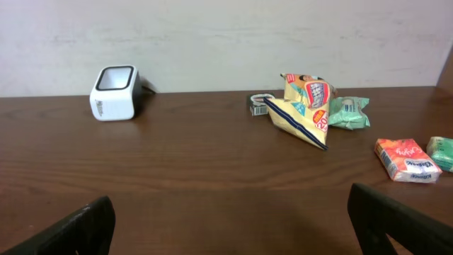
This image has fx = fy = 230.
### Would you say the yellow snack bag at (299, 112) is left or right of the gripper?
right

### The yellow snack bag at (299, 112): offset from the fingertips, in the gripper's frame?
12.9 cm to the right, 7.2 cm down, 30.2 cm forward

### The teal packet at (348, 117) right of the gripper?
yes

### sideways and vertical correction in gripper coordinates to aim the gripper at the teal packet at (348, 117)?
22.7 cm to the right, 8.9 cm down

